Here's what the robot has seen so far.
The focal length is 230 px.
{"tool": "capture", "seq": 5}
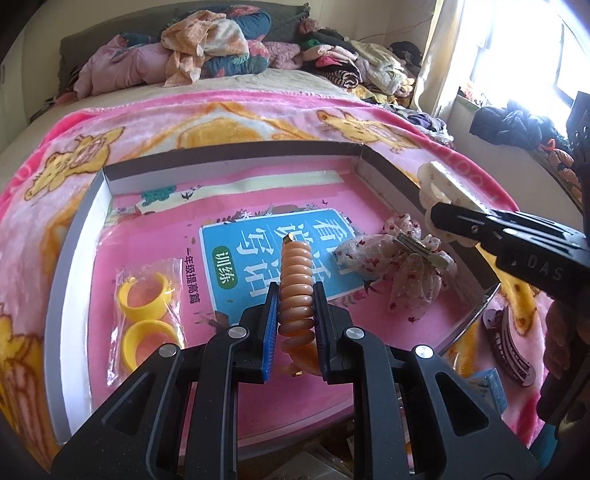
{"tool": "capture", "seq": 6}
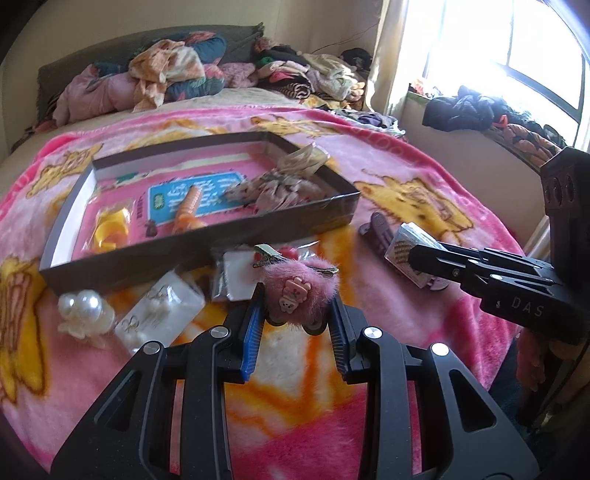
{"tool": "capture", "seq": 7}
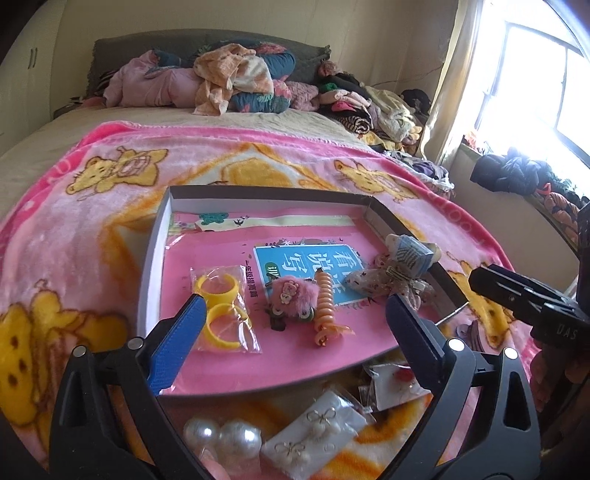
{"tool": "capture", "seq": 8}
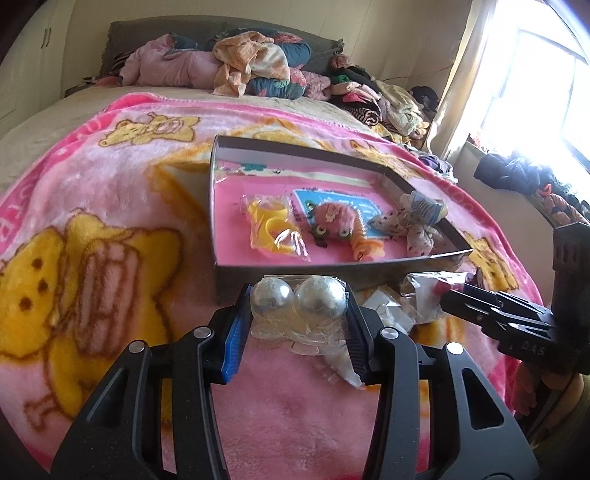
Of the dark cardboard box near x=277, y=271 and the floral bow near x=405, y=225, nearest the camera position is the dark cardboard box.
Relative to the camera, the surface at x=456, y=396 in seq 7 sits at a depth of 3.9 cm.
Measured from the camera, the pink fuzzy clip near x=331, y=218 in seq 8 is 20.6 cm away.
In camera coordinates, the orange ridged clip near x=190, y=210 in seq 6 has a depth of 19.1 cm.
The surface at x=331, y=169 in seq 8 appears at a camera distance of 35.3 cm.
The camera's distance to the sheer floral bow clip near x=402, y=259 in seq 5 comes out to 14.9 cm.
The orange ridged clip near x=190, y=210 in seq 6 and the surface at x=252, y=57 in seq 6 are 202.4 cm apart.
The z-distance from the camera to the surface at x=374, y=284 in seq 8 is 17.6 cm.
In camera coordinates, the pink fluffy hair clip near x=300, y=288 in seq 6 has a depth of 9.4 cm.
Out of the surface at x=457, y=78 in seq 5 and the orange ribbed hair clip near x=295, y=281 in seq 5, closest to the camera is the orange ribbed hair clip near x=295, y=281 in seq 5.
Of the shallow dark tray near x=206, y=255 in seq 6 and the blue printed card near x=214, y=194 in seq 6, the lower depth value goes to the shallow dark tray.
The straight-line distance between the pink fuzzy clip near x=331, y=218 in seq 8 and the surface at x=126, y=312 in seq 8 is 18.1 cm.
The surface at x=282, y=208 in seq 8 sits 21.1 cm from the camera.
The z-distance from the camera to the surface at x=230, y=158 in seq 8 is 29.3 cm.
